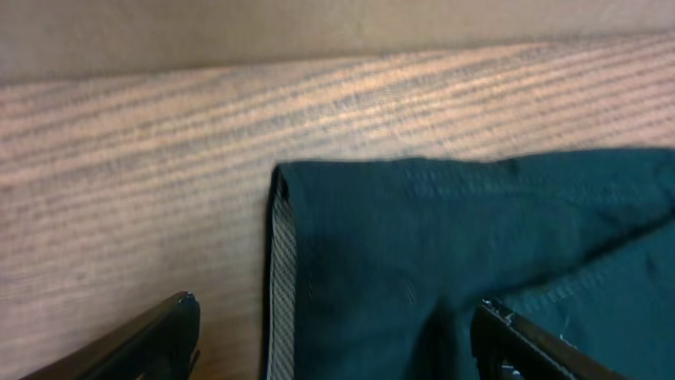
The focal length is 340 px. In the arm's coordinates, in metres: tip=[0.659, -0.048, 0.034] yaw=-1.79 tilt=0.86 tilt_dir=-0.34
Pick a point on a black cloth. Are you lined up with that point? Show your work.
Black cloth: pixel (538, 231)
Where the gripper would land if lowered vertically: (324, 316)
Gap right in the image: about 0.091 m
Gap up in the image: about 0.036 m
Image right, in the arm's axes = (cos(yaw), sin(yaw)) = (cos(-1.79), sin(-1.79)) = (-0.217, -0.976)
Image up, in the arm's axes = (-sin(yaw), cos(yaw)) = (0.976, -0.217)
Move = gap right * image right + gap up * image up = 0.091 * (-0.217, -0.976) + 0.036 * (0.976, -0.217) = (0.015, -0.097) m
Target = tip + move = (0.659, -0.048) + (0.015, -0.097) = (0.674, -0.145) m
Length of the move = sqrt(0.015^2 + (-0.097)^2) = 0.098 m
Lined up (within 0.02 m)? 0.098 >= 0.02, so no
